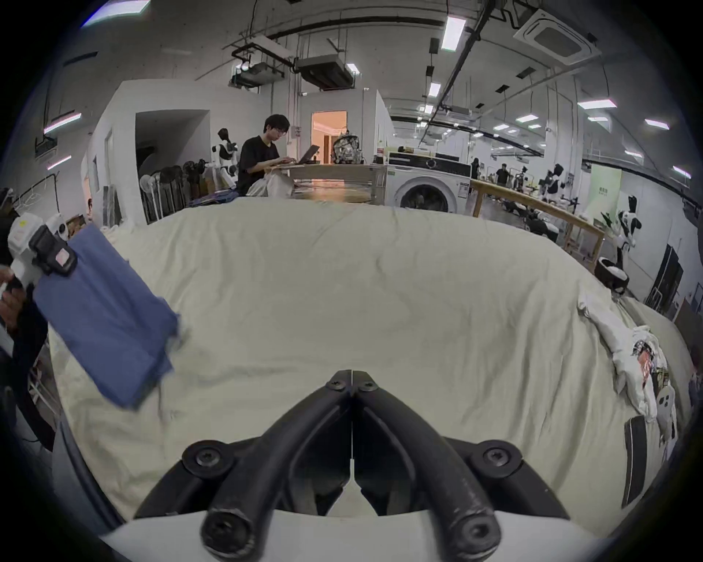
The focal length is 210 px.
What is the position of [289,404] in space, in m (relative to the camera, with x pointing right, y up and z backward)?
(-0.061, -0.121, -0.175)

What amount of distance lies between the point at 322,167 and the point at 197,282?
1402 millimetres

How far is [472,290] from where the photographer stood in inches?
13.34

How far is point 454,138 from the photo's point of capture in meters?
5.75

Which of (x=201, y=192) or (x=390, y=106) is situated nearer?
(x=201, y=192)

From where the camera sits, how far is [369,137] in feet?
16.81

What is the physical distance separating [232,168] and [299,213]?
3.58m

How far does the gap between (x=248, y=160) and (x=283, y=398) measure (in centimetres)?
190.9

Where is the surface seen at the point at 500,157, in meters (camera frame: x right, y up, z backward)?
(5.267, 4.358, -5.260)

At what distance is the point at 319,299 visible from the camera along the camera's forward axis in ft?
1.02

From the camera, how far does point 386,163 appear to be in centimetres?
128.6

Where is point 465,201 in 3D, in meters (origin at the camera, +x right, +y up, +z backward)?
(0.799, 0.554, -1.245)

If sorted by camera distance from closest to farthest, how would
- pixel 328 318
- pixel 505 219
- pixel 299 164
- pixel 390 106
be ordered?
1. pixel 328 318
2. pixel 299 164
3. pixel 505 219
4. pixel 390 106

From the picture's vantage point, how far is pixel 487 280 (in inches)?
14.48

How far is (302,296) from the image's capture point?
0.32 meters

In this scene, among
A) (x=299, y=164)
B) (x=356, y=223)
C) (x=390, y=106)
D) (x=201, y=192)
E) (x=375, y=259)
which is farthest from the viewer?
(x=390, y=106)

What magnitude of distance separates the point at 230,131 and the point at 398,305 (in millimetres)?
5925

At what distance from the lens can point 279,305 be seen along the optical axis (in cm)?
29.7

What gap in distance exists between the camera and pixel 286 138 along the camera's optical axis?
4.88m

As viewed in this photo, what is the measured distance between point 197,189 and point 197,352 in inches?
199.05

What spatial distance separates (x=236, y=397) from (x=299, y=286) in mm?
201

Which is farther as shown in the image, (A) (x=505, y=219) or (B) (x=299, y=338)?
(A) (x=505, y=219)

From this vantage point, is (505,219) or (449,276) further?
(505,219)
